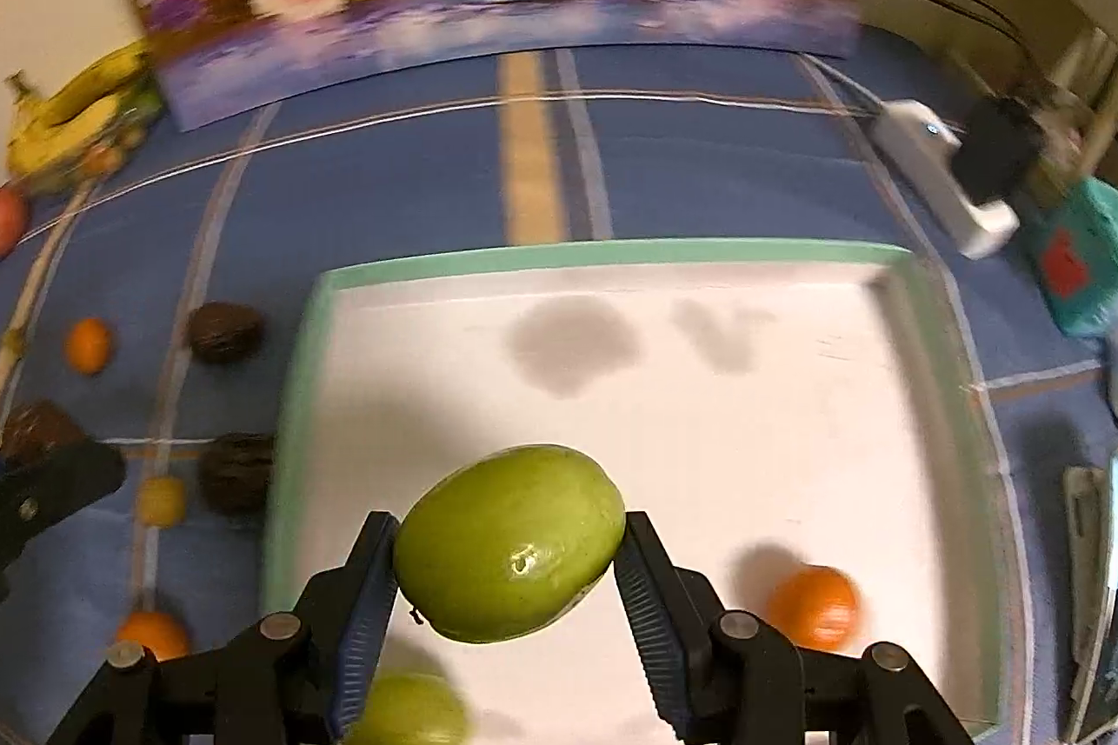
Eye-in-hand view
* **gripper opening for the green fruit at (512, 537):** 46 millimeters.
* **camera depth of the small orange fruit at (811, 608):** 150 millimeters.
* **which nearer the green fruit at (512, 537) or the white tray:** The green fruit.
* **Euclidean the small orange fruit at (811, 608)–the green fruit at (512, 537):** 130 millimeters.
